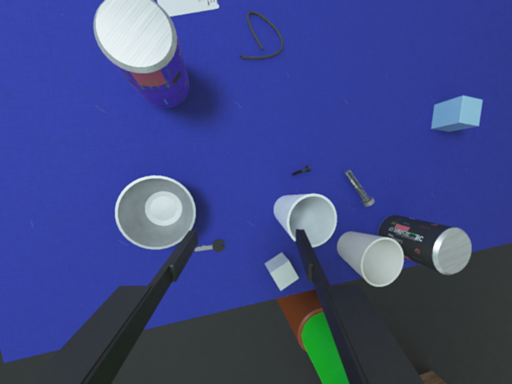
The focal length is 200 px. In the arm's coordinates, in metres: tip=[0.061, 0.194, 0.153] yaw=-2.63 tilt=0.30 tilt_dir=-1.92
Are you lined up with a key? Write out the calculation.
Key: at (215, 246)
Going straight down, the gripper lands at: (226, 199)
Error right in the picture ≈ -0.022 m
Error up in the picture ≈ -0.077 m
Picture right, in the arm's axes = (cos(yaw), sin(yaw)) = (cos(-2.63), sin(-2.63)) = (-0.872, -0.490)
Picture up, in the arm's axes = (-sin(yaw), cos(yaw)) = (0.490, -0.872)
Move = error right · picture right + error up · picture up = -0.022 · (-0.872, -0.490) + (-0.077) · (0.490, -0.872) = (-0.019, 0.078) m
Target = tip + move = (0.061, 0.194) + (-0.019, 0.078) = (0.042, 0.272) m
Length of the move = √((-0.019)² + 0.078²) = 0.080 m
Lined up (within 0.02 m)? 0.080 ≥ 0.02, so no
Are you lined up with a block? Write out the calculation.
Block: at (281, 271)
Going straight down, the gripper lands at: (226, 199)
Error right in the picture ≈ 0.083 m
Error up in the picture ≈ -0.117 m
Picture right, in the arm's axes = (cos(yaw), sin(yaw)) = (cos(-2.63), sin(-2.63)) = (-0.872, -0.490)
Picture up, in the arm's axes = (-sin(yaw), cos(yaw)) = (0.490, -0.872)
Move = error right · picture right + error up · picture up = 0.083 · (-0.872, -0.490) + (-0.117) · (0.490, -0.872) = (-0.130, 0.061) m
Target = tip + move = (0.061, 0.194) + (-0.130, 0.061) = (-0.069, 0.255) m
Length of the move = √((-0.130)² + 0.061²) = 0.144 m
Lined up (within 0.02 m)? 0.144 ≥ 0.02, so no
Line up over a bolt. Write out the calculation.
Bolt: at (301, 171)
Going straight down, the gripper lands at: (226, 199)
Error right in the picture ≈ 0.131 m
Error up in the picture ≈ 0.046 m
Picture right, in the arm's axes = (cos(yaw), sin(yaw)) = (cos(-2.63), sin(-2.63)) = (-0.872, -0.490)
Picture up, in the arm's axes = (-sin(yaw), cos(yaw)) = (0.490, -0.872)
Move = error right · picture right + error up · picture up = 0.131 · (-0.872, -0.490) + 0.046 · (0.490, -0.872) = (-0.092, -0.104) m
Target = tip + move = (0.061, 0.194) + (-0.092, -0.104) = (-0.031, 0.090) m
Length of the move = √((-0.092)² + (-0.104)²) = 0.139 m
Already lined up (within 0.02 m)? 0.139 ≥ 0.02, so no
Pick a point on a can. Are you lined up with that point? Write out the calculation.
Can: at (144, 49)
Going straight down, the gripper lands at: (226, 199)
Error right in the picture ≈ -0.082 m
Error up in the picture ≈ 0.164 m
Picture right, in the arm's axes = (cos(yaw), sin(yaw)) = (cos(-2.63), sin(-2.63)) = (-0.872, -0.490)
Picture up, in the arm's axes = (-sin(yaw), cos(yaw)) = (0.490, -0.872)
Move = error right · picture right + error up · picture up = -0.082 · (-0.872, -0.490) + 0.164 · (0.490, -0.872) = (0.152, -0.103) m
Target = tip + move = (0.061, 0.194) + (0.152, -0.103) = (0.213, 0.091) m
Length of the move = √(0.152² + (-0.103)²) = 0.184 m
Lined up (within 0.02 m)? 0.184 ≥ 0.02, so no
